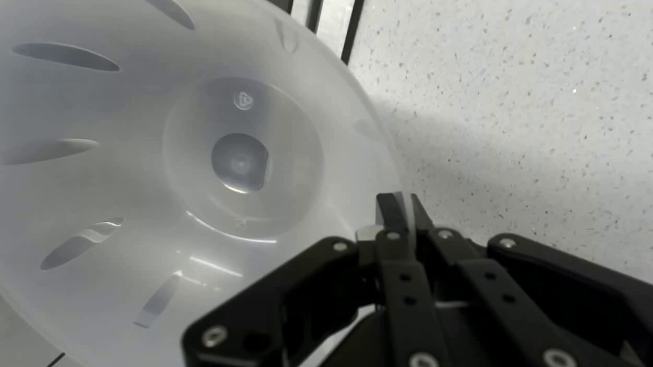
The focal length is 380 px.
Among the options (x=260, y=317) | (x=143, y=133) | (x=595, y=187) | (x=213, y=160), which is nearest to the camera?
(x=260, y=317)

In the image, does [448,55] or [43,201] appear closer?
[43,201]

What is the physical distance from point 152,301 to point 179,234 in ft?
0.146

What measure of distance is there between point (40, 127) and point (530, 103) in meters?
0.293

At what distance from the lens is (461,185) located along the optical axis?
0.966 feet

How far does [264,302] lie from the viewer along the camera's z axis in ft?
0.314

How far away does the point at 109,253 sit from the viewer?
219 mm

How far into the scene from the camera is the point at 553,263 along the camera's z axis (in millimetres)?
108

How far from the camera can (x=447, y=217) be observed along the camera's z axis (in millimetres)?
307

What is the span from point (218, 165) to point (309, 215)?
0.068 metres

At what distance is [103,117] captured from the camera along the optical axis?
0.687 feet

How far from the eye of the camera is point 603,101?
0.249 metres

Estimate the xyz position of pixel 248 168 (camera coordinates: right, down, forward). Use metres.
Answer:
(-0.051, -0.010, 0.251)

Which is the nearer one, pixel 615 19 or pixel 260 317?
pixel 260 317

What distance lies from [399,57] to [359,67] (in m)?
0.029

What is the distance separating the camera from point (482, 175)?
287 mm

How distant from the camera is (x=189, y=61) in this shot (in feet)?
0.661

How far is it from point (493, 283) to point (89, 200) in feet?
0.706

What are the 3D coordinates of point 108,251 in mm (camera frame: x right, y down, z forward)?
(-125, 39, 219)

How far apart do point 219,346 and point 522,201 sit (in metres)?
0.269

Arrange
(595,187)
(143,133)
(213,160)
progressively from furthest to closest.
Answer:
(595,187), (213,160), (143,133)

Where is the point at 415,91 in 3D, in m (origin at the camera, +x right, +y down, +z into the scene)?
(0.065, -0.067, 0.275)

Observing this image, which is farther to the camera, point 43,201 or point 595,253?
point 595,253
